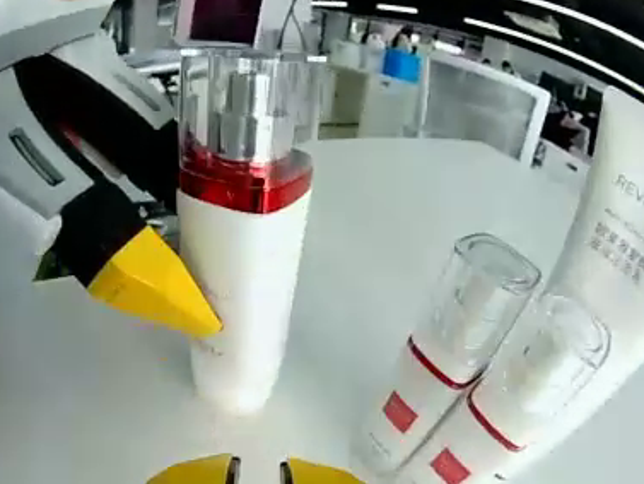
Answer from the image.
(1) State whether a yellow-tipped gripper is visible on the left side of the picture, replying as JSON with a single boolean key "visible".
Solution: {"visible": true}
(2) The point at (19,438) is less than 3 inches from camera, true? Write 1 for yes and 0 for no.
Solution: 0
(3) Less than 2 inches from the camera: is that where the point at (532,356) is? Write 1 for yes and 0 for no.
Solution: 0
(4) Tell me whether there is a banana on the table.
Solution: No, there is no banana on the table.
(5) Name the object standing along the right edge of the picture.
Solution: A white cosmetic tube
(6) Which of the point at (380,70) and the point at (263,296) is at the front, depth-wise?
Solution: The closer one is the point at (263,296).
(7) I want to know how far the pump bottle at (241,233) is from the camera.
Solution: Close to 4.4 inches.
